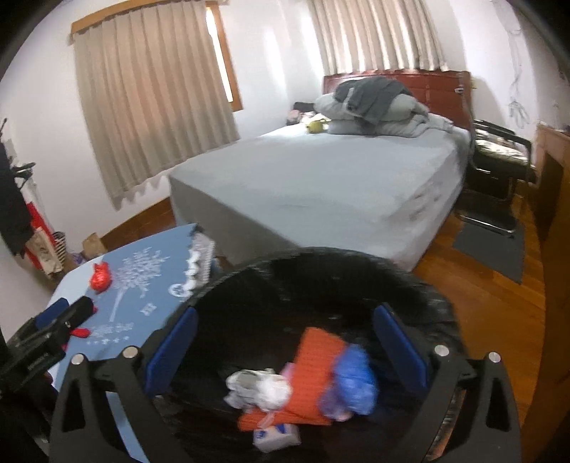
Q1. Length of the straight line joining the spot at (341, 162) and the black-lined bin at (356, 260)? No need to be exact.
A1. 25 in

Q2. At which pixel can you see a white wad, and how far away, in inches?
A2. (260, 386), 9 in

Q3. Could you estimate how far the spot at (205, 286) is from the camera? No need to be exact.
A3. 11 in

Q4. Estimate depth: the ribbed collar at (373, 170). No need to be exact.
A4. I can't spot any ribbed collar.

